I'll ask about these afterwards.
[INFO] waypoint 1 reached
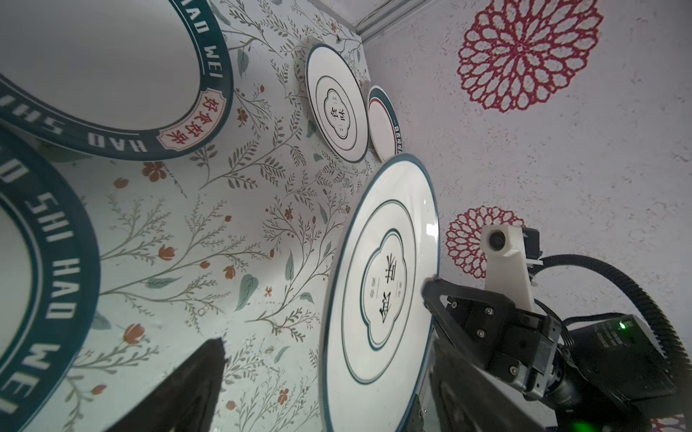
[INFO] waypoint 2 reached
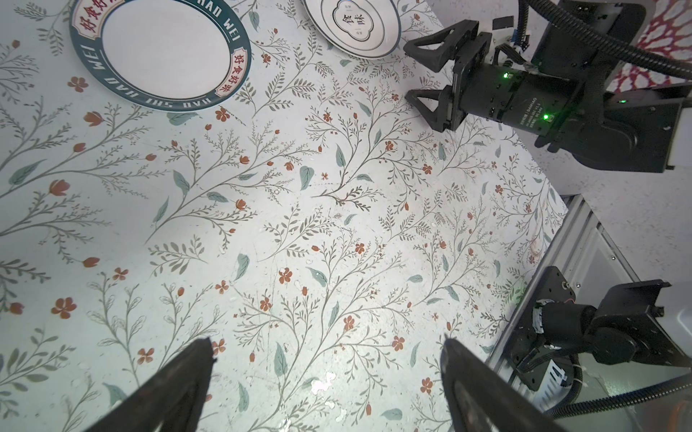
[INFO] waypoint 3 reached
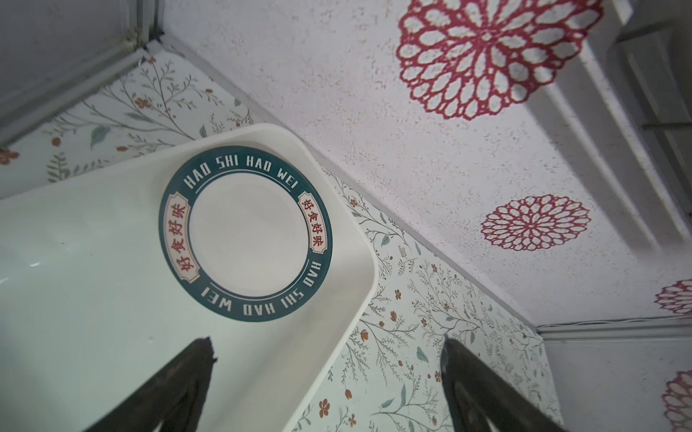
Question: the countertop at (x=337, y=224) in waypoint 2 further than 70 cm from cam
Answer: no

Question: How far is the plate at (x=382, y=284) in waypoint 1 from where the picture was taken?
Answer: 16.4 cm

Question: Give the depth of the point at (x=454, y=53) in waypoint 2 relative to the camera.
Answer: 29.5 cm

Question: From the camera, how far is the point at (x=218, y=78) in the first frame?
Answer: 22.7 cm

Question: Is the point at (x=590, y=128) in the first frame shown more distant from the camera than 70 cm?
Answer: no

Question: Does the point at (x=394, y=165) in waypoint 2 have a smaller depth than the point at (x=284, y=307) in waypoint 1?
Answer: no

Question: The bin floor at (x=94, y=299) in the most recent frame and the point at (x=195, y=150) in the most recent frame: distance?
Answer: 15.3 cm

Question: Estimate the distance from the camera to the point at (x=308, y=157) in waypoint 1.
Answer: 33.9 cm

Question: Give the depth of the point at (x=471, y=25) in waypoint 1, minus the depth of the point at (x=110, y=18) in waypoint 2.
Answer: 22.0 cm

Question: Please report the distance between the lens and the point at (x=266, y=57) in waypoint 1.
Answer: 30.1 cm

